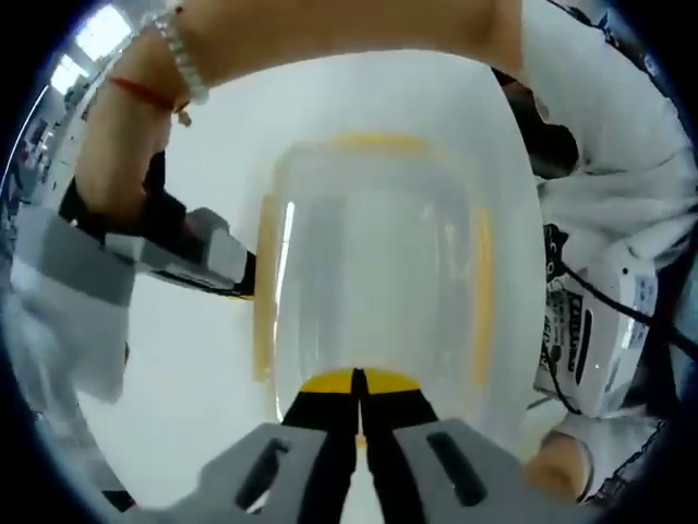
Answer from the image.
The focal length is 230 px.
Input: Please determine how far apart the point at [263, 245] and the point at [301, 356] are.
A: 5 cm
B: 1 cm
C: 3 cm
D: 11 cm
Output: D
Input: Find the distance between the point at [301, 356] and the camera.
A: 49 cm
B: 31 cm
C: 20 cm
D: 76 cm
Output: C
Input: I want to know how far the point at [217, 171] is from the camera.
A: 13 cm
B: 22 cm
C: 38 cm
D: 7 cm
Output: B
